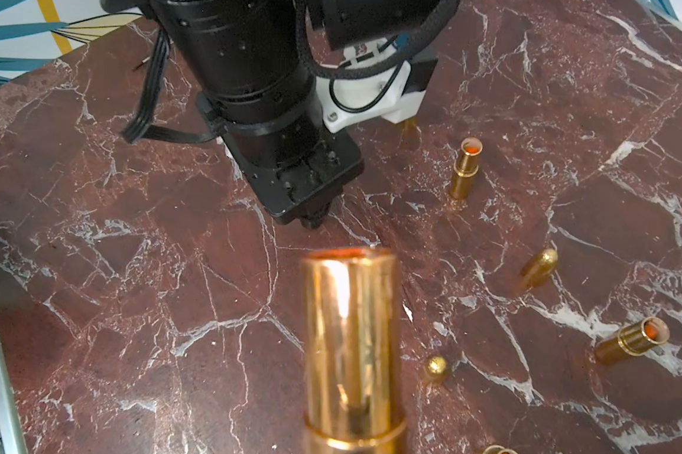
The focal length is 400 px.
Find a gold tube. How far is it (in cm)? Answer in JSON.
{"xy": [649, 333], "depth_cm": 25.0}
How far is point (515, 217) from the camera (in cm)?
34.9
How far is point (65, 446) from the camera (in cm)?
30.0
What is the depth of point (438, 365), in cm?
26.9
